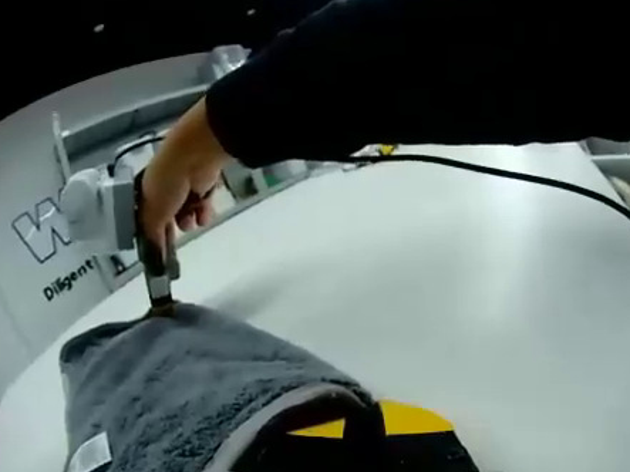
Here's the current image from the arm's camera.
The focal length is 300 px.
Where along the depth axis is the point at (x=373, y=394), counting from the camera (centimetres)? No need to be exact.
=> It's roughly 12 centimetres from the lens.
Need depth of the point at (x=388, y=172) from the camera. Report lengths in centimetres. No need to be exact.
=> Looks like 71 centimetres.
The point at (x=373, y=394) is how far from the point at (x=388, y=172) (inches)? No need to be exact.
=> My estimate is 26 inches.
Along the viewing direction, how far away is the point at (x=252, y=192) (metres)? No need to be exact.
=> 3.32 metres or so.
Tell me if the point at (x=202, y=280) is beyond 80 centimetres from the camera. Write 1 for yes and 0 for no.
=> 0
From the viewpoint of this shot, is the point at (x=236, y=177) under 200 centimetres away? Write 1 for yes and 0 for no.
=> 0
